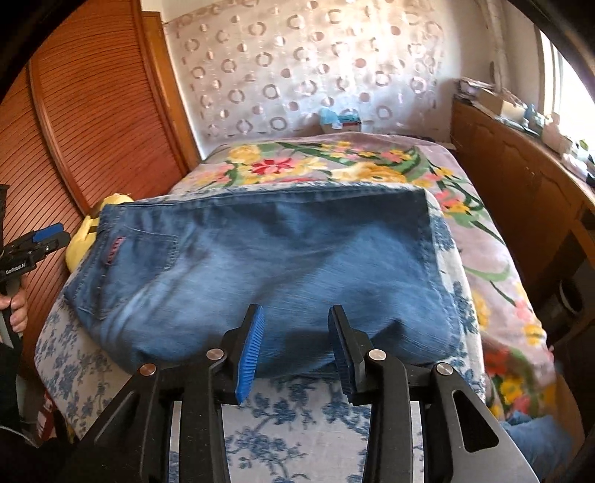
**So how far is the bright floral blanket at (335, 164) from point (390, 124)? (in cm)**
about 110.3cm

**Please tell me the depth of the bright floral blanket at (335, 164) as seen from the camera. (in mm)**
about 947mm

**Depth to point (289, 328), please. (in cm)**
about 15.2cm

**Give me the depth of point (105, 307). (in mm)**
about 185mm

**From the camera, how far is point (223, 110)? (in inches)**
about 69.1in

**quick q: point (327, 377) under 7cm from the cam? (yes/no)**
no

